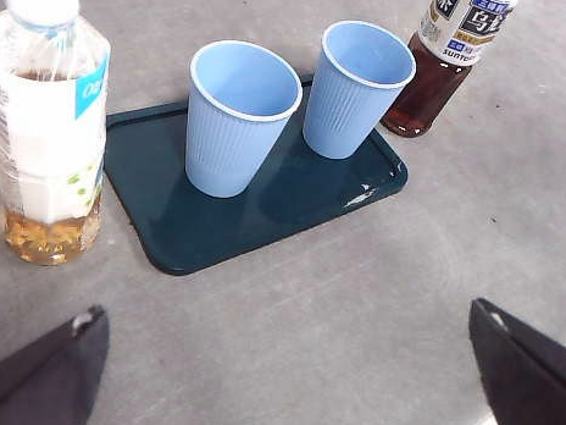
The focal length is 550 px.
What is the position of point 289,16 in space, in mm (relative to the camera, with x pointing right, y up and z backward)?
(8, 238, -661)

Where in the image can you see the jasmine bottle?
(44, 111)

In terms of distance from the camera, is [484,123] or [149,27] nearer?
[149,27]

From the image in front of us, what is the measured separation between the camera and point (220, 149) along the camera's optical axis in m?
0.416

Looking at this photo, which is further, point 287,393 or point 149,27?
point 149,27

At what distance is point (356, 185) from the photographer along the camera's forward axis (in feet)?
1.722

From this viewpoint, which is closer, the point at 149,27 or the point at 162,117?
the point at 162,117

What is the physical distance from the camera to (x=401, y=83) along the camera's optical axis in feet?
1.507

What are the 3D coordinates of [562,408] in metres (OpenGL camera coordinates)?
(0.043, -0.030, -0.087)

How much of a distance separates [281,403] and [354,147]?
0.252 meters

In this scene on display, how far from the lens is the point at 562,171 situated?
636 mm

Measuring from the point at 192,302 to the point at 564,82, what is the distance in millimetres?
620

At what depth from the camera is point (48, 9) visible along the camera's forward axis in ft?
0.815

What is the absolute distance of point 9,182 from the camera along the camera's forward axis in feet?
1.060

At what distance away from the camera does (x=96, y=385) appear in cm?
11.9

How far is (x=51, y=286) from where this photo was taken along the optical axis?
0.389m

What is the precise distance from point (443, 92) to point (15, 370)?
0.527m

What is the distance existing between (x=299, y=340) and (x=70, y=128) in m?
0.226
